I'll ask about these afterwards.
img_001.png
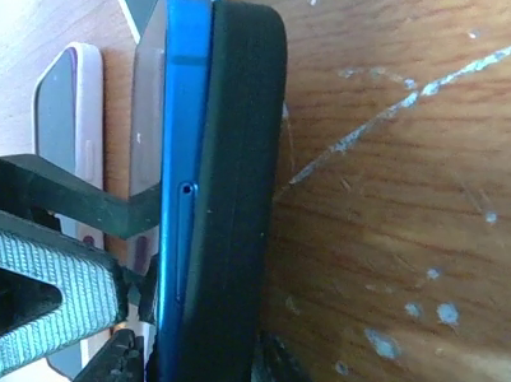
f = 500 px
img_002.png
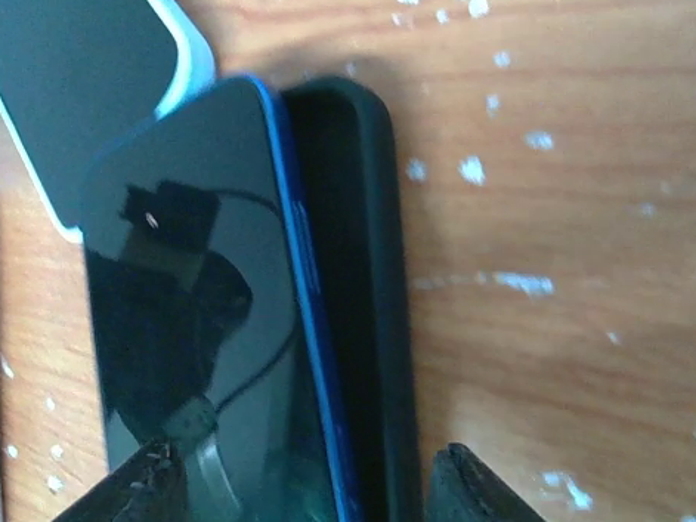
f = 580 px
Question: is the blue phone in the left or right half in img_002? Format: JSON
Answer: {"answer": "left"}

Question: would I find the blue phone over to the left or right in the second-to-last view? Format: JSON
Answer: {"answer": "left"}

